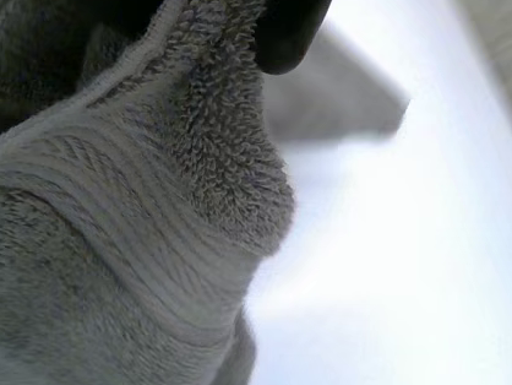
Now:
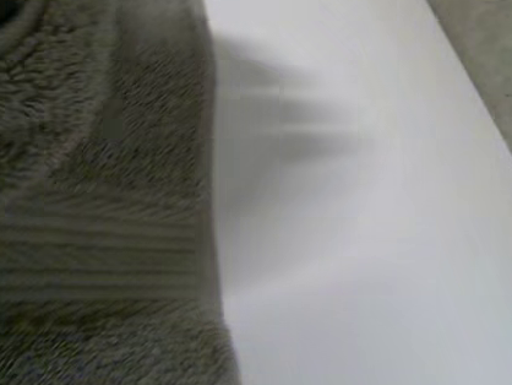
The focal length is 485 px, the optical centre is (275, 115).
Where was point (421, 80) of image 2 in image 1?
[496, 178]
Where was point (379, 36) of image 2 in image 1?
[465, 146]
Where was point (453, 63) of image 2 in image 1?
out of view
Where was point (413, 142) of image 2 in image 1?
[489, 235]
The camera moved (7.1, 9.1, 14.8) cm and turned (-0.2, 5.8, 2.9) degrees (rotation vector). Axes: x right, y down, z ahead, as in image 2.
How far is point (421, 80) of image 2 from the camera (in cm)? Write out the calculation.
In image 1: (496, 178)
Lens distortion: small
Without the rotation = (496, 178) rotated by (0.2, -5.8, -2.9) degrees = (442, 164)
Shift in y = 164 - 80 = 84 px
Pixels from centre = 164 - 115 = 49 px
Depth = (focal length * move down - pixels from centre * move ahead) / shift = (485 * 9.1 - 49 * 14.8) / 84 = (4413.5 - 725.2) / 84 = 3688.3 / 84 = 43.9 cm
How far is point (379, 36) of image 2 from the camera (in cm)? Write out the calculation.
In image 1: (465, 146)
Lens distortion: small
Without the rotation = (465, 146) rotated by (0.2, -5.8, -2.9) degrees = (412, 135)
Shift in y = 135 - 36 = 99 px
Pixels from centre = 135 - 115 = 20 px
Depth = (focal length * move down - pixels from centre * move ahead) / shift = (485 * 9.1 - 20 * 14.8) / 99 = (4413.5 - 296) / 99 = 4117.5 / 99 = 41.6 cm
